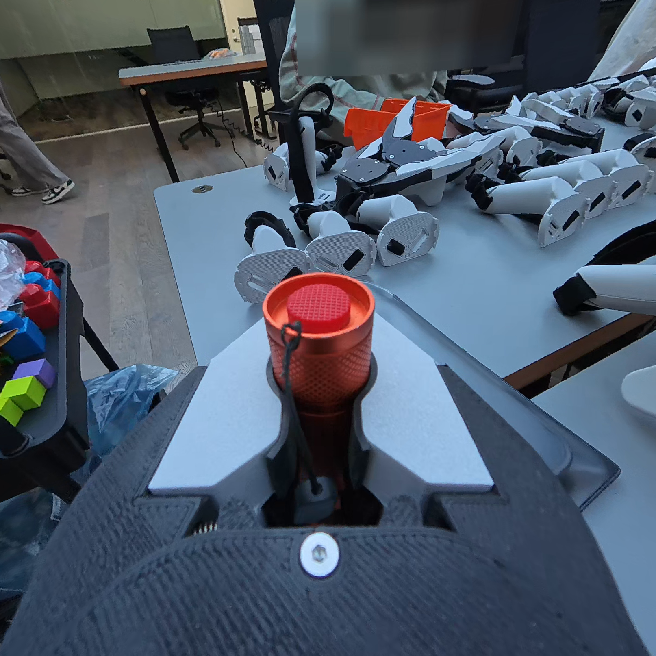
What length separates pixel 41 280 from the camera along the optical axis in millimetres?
444

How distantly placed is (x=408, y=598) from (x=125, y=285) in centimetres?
204.0

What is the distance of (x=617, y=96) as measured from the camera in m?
0.69

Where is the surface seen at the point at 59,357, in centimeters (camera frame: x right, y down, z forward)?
(-31.7, 3.4, 38.4)

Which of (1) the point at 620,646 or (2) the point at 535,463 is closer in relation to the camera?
(1) the point at 620,646

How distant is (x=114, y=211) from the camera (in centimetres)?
253.4

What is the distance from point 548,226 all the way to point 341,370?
1.131ft

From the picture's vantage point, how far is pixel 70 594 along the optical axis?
0.05 m

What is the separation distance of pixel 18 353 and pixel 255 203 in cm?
35.9

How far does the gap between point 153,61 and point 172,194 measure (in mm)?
6073

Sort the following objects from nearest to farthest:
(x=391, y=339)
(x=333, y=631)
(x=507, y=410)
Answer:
(x=333, y=631) → (x=391, y=339) → (x=507, y=410)

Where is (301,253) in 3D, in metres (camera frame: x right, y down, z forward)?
(-0.024, -0.066, 0.288)

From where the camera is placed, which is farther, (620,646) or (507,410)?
(507,410)

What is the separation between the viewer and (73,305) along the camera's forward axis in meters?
0.49

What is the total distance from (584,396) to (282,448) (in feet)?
0.73

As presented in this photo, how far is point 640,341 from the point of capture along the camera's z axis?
24.1cm

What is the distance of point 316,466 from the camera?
0.10 metres

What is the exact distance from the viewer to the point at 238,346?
4.01 inches

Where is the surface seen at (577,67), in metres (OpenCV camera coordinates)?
(1.068, -1.120, 1.411)

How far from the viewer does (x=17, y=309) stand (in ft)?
1.37

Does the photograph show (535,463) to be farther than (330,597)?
Yes

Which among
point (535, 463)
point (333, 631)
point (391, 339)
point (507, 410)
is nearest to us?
point (333, 631)

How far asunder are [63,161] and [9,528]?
471.7 cm
